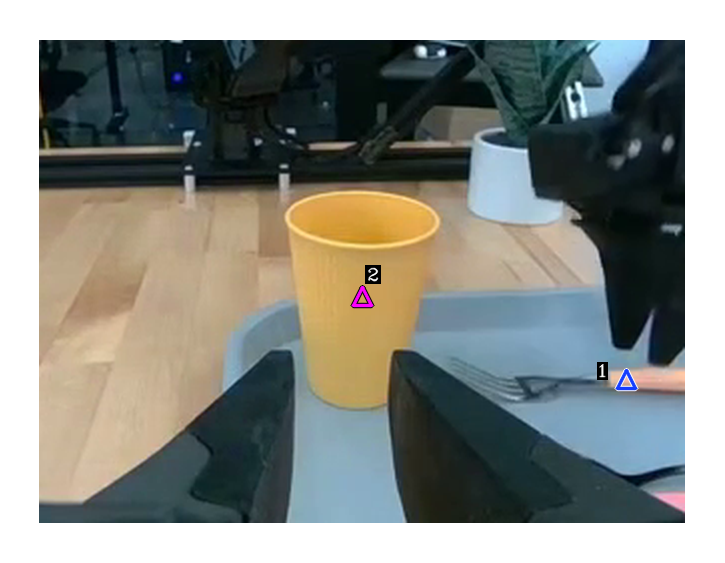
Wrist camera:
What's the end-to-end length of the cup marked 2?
13.0 cm.
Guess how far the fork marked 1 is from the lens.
39.8 cm.
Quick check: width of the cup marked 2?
6.7 cm.
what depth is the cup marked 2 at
34.3 cm.
